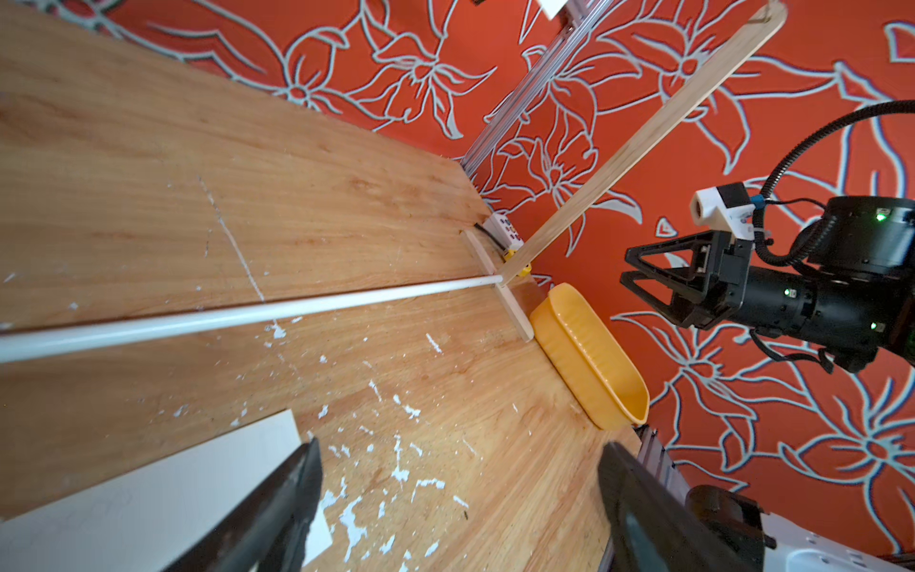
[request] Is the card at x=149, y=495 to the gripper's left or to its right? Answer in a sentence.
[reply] For alignment with the card at x=149, y=495, the direction of travel is left.
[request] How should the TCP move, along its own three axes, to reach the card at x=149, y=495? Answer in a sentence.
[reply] The fingertips will meet the card at x=149, y=495 after a gripper-frame move of 178 mm to the left, 97 mm down and 48 mm forward.
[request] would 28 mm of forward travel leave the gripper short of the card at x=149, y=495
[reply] Yes.
